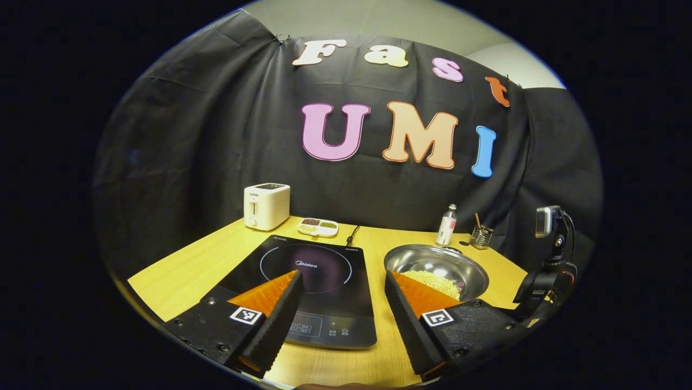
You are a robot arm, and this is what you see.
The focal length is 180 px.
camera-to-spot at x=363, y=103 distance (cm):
67.0
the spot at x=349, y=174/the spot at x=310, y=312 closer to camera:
spot at x=310, y=312
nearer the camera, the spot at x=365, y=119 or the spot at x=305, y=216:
spot at x=365, y=119
